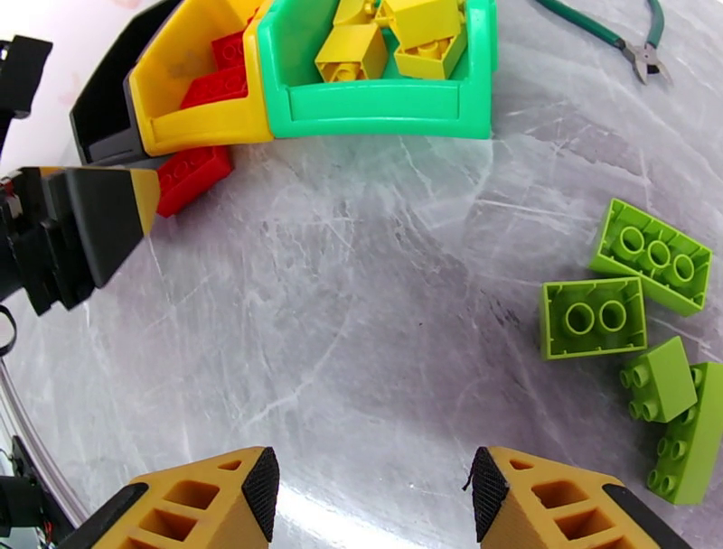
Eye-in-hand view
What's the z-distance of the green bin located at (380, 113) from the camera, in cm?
about 17.8 cm
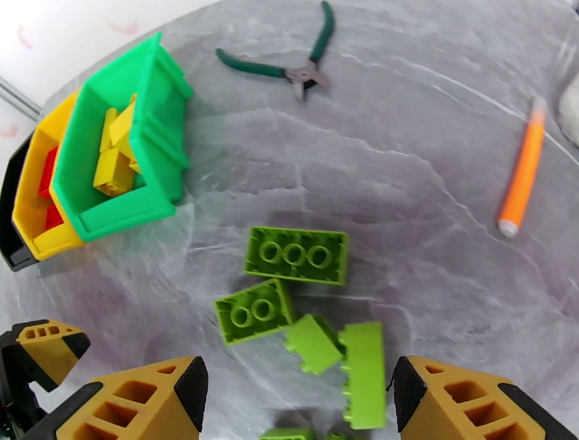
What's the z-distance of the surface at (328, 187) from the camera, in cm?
about 21.9 cm
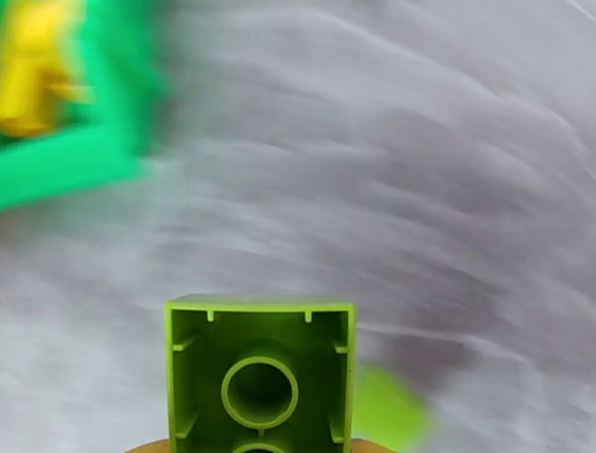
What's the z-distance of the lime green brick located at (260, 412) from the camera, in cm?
about 7.4 cm
